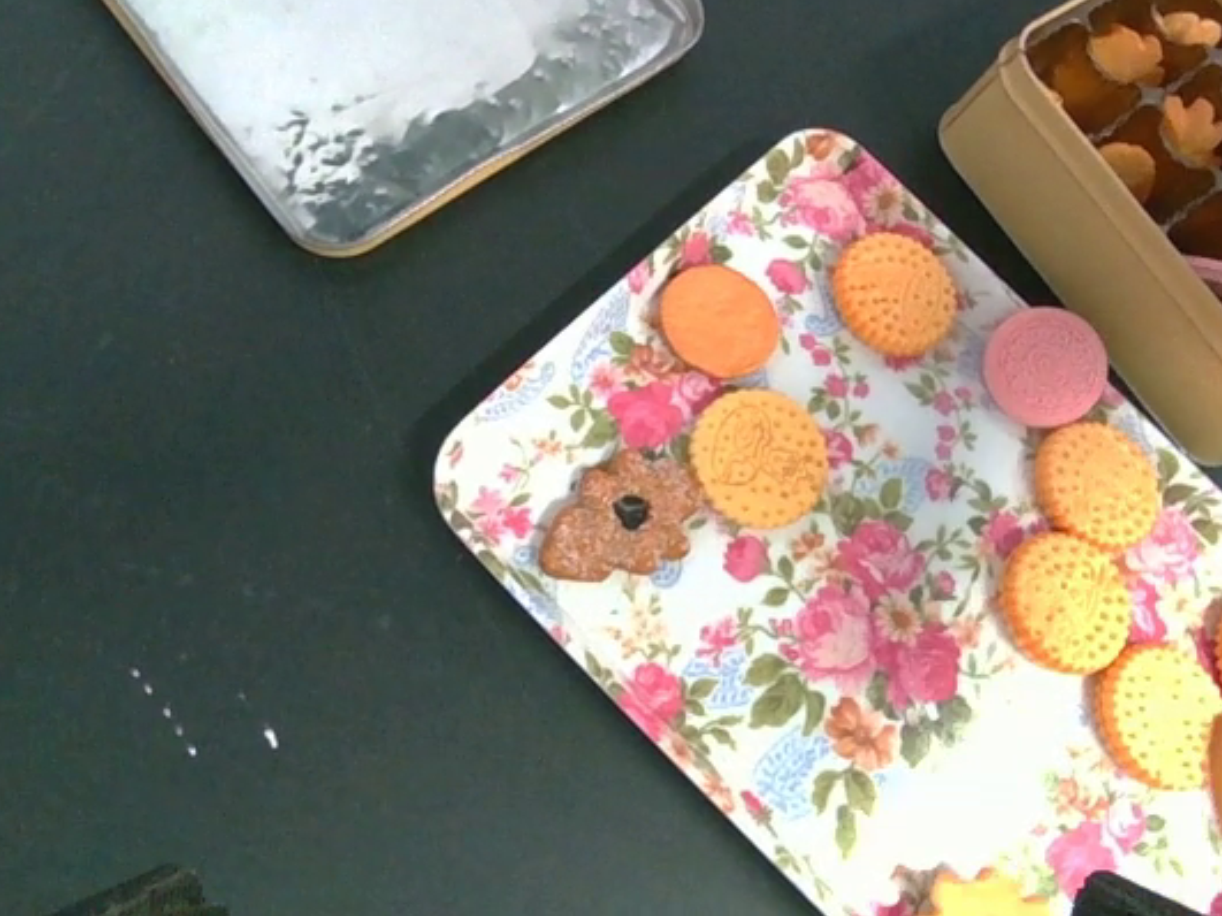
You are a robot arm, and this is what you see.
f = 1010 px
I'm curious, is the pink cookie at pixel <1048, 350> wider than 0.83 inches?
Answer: yes
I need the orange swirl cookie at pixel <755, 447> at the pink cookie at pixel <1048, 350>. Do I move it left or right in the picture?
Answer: right
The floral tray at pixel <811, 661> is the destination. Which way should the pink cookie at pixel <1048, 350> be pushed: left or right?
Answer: left
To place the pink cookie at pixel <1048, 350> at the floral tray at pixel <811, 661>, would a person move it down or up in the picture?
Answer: down
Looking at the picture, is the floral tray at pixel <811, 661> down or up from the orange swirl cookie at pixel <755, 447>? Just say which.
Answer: down
